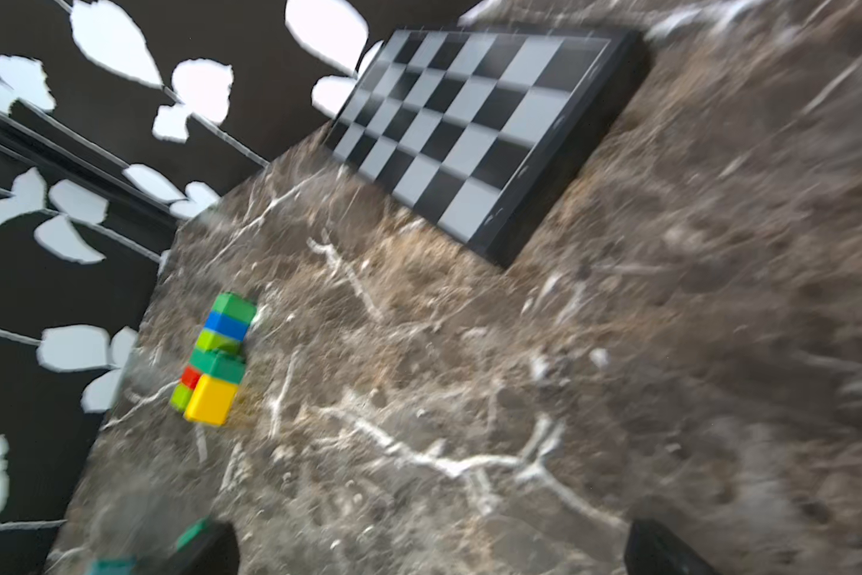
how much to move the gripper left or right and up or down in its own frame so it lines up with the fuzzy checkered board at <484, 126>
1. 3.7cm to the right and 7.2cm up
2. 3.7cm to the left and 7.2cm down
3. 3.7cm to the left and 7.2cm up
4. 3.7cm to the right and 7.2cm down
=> 1
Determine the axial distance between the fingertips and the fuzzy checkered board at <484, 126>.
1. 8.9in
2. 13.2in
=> 1
